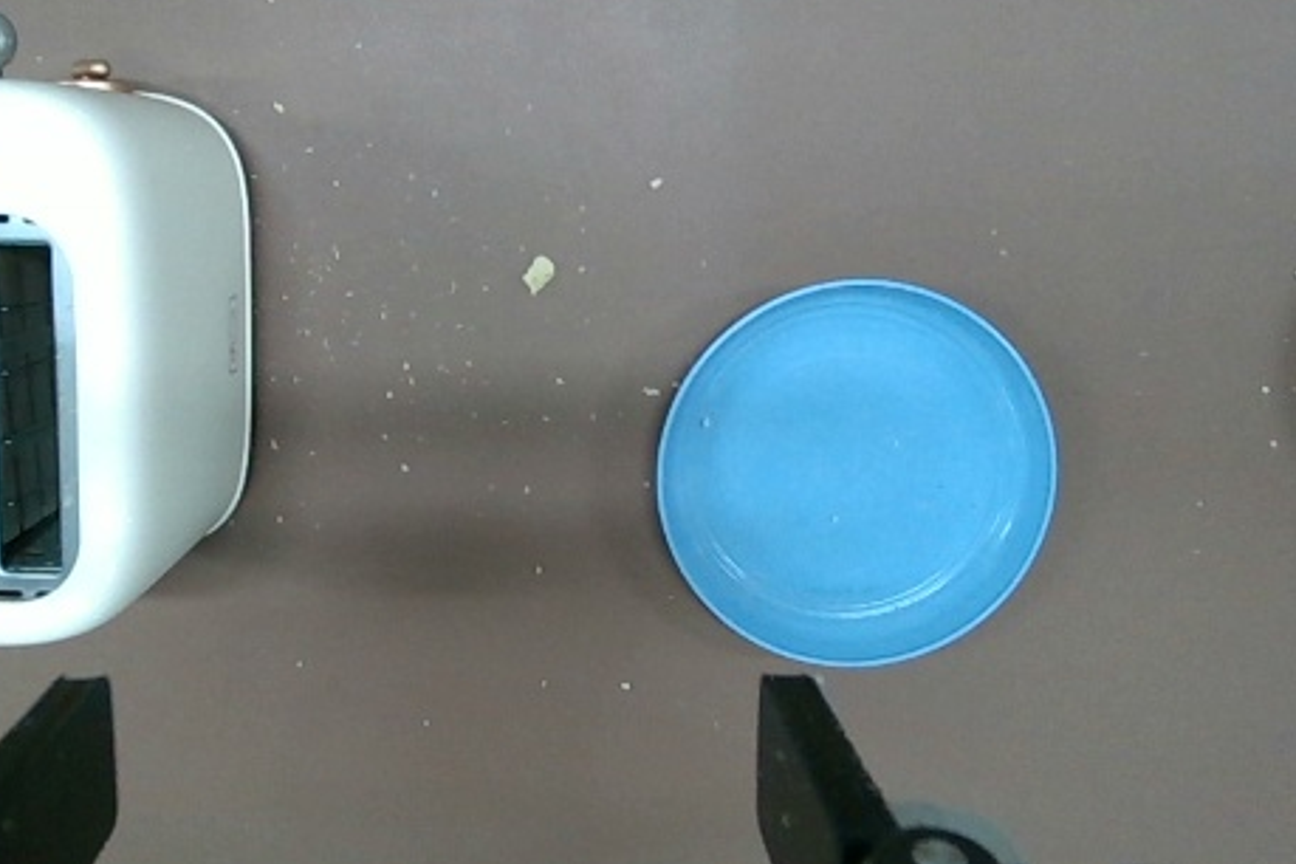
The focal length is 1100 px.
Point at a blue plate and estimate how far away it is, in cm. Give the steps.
Position in the image: (859, 450)
Edge pixels: (659, 472), (1054, 472)
Apparent size = 1054 - 659 = 395 px
Real size ≈ 19.6 cm
Distance from the camera = focal length * real size / apparent size = 1100 * 19.6 / 395 = 54.6 cm
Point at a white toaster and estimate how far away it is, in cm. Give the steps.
Position in the image: (77, 210)
Edge pixels: (31, 83), (31, 642)
Apparent size = 642 - 83 = 559 px
Real size ≈ 21.4 cm
Distance from the camera = focal length * real size / apparent size = 1100 * 21.4 / 559 = 42.1 cm
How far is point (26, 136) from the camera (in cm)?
40.2
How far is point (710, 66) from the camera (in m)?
0.546
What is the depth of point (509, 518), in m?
0.575
